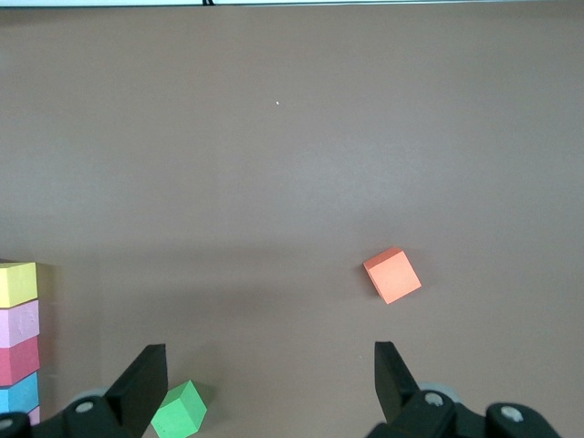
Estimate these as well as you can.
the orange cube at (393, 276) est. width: 6.4 centimetres
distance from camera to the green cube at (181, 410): 55.0 centimetres
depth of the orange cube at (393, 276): 53.8 centimetres
